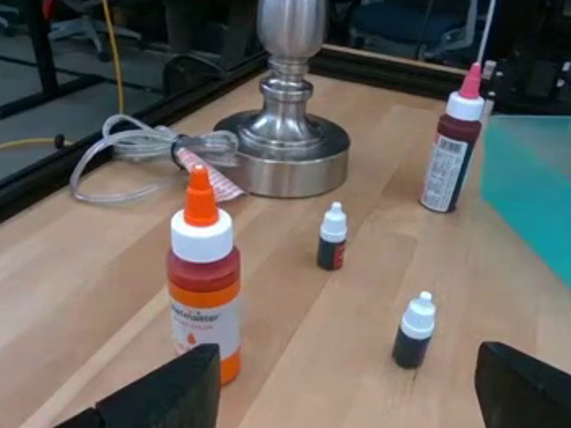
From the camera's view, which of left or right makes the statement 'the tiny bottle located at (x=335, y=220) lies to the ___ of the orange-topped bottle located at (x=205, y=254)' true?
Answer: right
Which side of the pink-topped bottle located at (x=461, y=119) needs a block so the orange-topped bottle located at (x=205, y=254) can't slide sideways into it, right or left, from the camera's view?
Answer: left
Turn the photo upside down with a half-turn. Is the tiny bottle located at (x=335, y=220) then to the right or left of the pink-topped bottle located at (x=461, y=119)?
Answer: right
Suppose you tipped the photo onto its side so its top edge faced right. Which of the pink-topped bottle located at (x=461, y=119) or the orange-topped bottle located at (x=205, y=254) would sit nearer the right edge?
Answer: the pink-topped bottle
